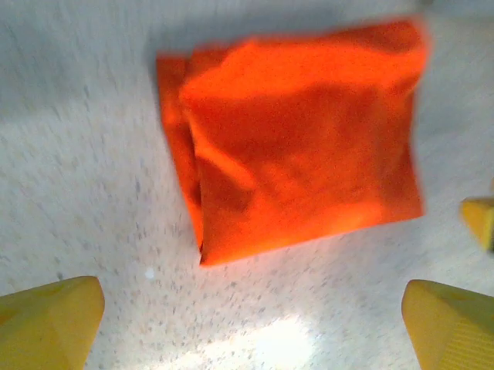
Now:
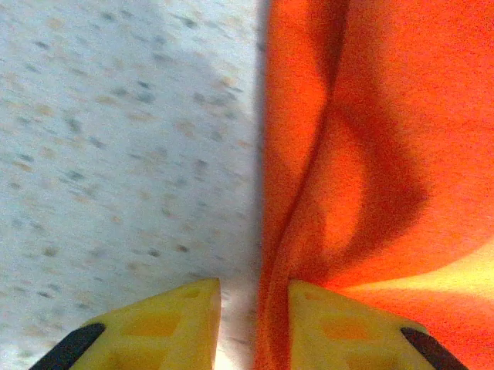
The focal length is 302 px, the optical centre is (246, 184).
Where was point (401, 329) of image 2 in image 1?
on the gripper
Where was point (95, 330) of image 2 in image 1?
on the gripper
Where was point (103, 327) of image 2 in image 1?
on the gripper
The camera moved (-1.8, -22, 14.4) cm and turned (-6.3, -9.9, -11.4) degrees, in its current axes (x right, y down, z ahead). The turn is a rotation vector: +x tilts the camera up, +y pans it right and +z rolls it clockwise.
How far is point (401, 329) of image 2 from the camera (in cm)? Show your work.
In image 1: it moves with the camera, so can't triangulate
Depth by eye ≈ 6.2 cm
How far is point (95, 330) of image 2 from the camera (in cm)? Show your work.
In image 1: it moves with the camera, so can't triangulate
Depth by eye ≈ 6.1 cm
